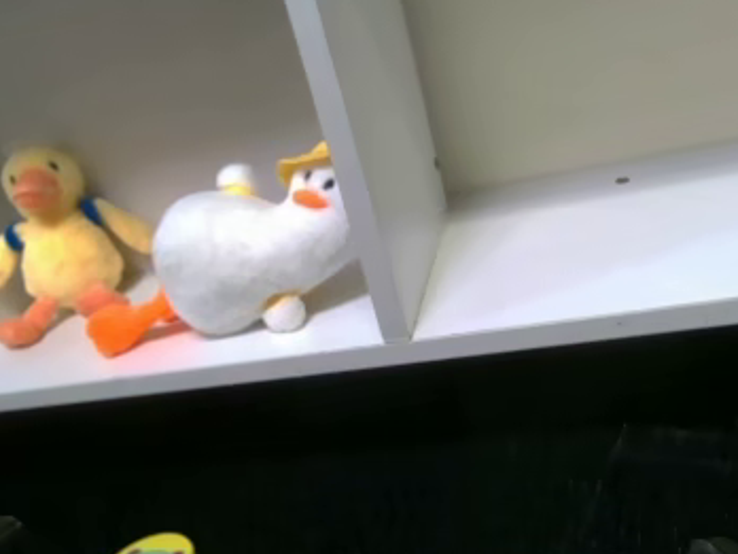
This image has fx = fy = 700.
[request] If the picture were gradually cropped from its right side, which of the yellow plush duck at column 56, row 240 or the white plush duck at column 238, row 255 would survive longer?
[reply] the yellow plush duck
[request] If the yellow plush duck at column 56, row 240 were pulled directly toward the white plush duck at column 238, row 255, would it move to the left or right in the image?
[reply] right
